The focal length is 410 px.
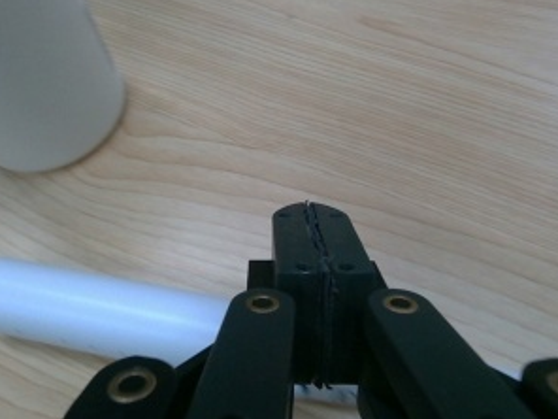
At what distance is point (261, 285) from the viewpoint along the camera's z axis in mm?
86

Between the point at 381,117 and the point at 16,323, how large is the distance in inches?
6.19

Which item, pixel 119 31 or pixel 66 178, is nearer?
pixel 66 178

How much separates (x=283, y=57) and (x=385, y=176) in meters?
0.08

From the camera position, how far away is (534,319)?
135 mm

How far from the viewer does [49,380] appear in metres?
0.14

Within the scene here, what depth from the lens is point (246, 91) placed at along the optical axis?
190 mm

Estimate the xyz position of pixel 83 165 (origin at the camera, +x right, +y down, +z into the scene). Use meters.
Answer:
(-0.085, -0.019, 0.178)

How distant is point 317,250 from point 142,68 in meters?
0.16

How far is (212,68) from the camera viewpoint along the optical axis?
199 millimetres

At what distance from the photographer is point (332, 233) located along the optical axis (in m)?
0.09

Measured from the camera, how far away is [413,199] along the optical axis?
0.519 feet

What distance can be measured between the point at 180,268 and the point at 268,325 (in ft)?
0.31

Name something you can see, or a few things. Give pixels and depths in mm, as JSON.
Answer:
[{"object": "white tube", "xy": [89, 312], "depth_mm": 127}]

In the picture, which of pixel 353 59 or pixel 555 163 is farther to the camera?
pixel 353 59

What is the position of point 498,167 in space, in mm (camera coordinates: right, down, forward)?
(86, -17, 162)

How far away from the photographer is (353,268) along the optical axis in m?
0.08

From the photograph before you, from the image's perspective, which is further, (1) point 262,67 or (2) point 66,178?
(1) point 262,67
